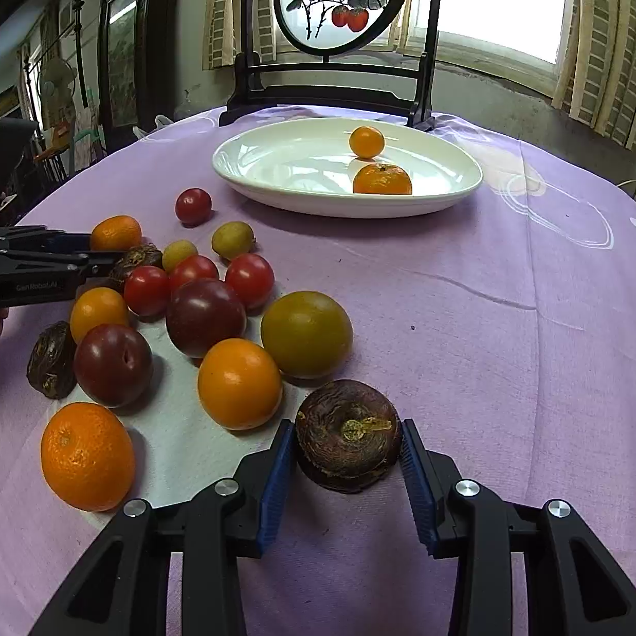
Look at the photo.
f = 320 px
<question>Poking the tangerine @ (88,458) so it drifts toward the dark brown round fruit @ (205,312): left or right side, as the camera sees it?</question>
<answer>left</answer>
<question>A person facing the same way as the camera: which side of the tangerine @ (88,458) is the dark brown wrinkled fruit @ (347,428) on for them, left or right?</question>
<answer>right</answer>
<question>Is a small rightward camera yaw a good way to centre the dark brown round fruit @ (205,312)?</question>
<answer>no</answer>
